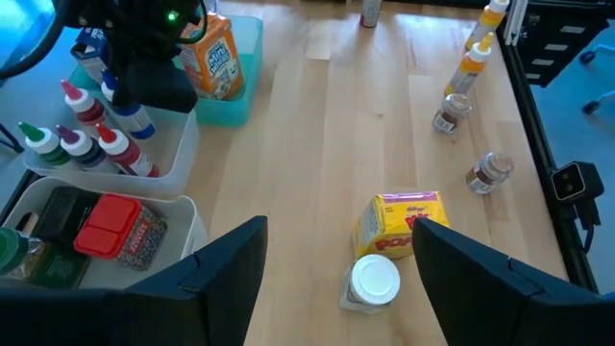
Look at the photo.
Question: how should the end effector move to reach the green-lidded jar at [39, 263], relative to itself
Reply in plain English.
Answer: The hand-frame displacement from the fingertips to the green-lidded jar at [39, 263] is 282 mm to the left, 133 mm down and 162 mm forward.

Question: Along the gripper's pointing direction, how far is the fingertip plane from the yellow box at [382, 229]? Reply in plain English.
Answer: The approach depth from the fingertips to the yellow box at [382, 229] is about 162 mm.

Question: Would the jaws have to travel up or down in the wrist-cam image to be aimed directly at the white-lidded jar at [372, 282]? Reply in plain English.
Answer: Aiming the end effector at the white-lidded jar at [372, 282] requires, in the camera image, a move down.

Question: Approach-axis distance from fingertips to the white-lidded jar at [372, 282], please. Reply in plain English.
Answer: The approach depth from the fingertips to the white-lidded jar at [372, 282] is about 137 mm.

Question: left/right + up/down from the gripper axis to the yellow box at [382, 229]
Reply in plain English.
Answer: Aligning the claw with the yellow box at [382, 229] in the gripper's frame takes 57 mm to the right and 92 mm down.

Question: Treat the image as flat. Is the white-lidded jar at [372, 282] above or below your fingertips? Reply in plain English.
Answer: The white-lidded jar at [372, 282] appears below the fingertips in the image.

